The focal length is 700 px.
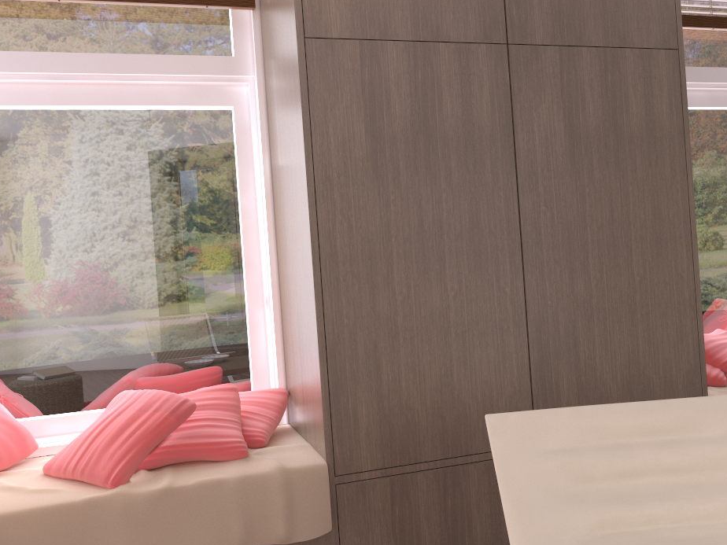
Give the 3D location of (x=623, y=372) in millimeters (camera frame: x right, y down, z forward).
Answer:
(891, 342, 2388)

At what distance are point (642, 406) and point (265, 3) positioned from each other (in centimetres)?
189

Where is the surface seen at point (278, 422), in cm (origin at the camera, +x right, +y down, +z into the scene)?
(-30, 53, 246)

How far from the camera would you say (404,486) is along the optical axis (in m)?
2.15

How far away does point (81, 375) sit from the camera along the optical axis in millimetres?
2560

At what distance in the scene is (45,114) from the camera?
2.54m

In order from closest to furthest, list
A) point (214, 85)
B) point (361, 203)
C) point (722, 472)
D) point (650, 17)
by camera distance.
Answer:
1. point (722, 472)
2. point (361, 203)
3. point (650, 17)
4. point (214, 85)

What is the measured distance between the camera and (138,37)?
2.58 metres

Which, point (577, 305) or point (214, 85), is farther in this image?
point (214, 85)

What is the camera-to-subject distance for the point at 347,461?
2.10 m

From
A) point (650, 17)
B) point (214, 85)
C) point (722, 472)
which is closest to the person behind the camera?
point (722, 472)

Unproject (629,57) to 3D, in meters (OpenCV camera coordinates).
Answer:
(0.92, -0.75, 2.42)

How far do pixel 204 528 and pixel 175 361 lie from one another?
2.76ft

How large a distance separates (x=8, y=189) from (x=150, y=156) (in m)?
0.51

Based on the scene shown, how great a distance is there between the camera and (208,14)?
2658mm

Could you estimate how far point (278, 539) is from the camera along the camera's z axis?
6.58ft

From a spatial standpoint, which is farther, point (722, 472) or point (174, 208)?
point (174, 208)

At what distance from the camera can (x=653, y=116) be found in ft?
8.01

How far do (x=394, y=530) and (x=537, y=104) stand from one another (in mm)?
1443

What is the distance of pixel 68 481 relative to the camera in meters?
2.04

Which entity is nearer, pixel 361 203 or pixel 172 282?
pixel 361 203

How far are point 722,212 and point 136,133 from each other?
108 inches

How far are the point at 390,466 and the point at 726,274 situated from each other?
2199 millimetres
